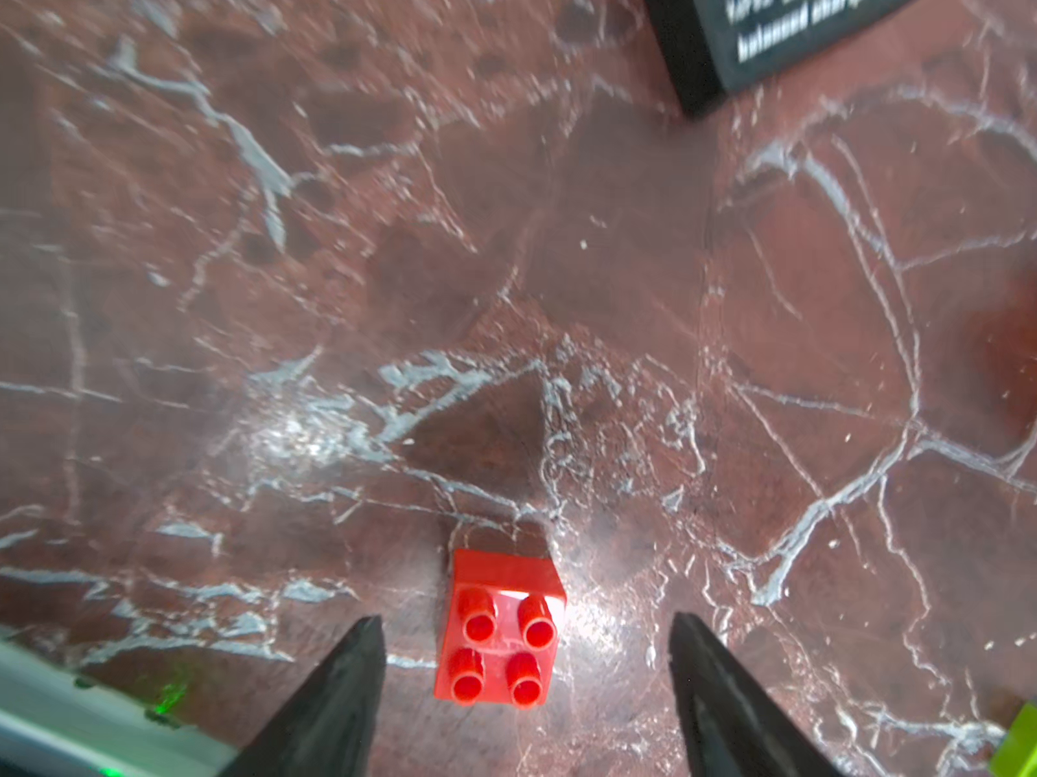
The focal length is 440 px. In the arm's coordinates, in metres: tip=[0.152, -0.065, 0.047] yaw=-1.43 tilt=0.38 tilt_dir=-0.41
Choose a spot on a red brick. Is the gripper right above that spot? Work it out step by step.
Red brick: pixel (500, 632)
Going straight down, the gripper lands at: (504, 562)
Error right in the picture ≈ -0.003 m
Error up in the picture ≈ -0.013 m
Picture right, in the arm's axes = (cos(yaw), sin(yaw)) = (cos(-1.43), sin(-1.43)) = (0.140, -0.990)
Picture up, in the arm's axes = (-sin(yaw), cos(yaw)) = (0.990, 0.140)
Move = error right × picture right + error up × picture up = -0.003 × (0.140, -0.990) + (-0.013) × (0.990, 0.140) = (-0.013, 0.001) m
New position = tip + move = (0.152, -0.065) + (-0.013, 0.001) = (0.139, -0.064) m
Distance to move = √((-0.013)² + 0.001²) = 0.013 m
Lined up (within 0.02 m)? 0.013 < 0.02, so yes
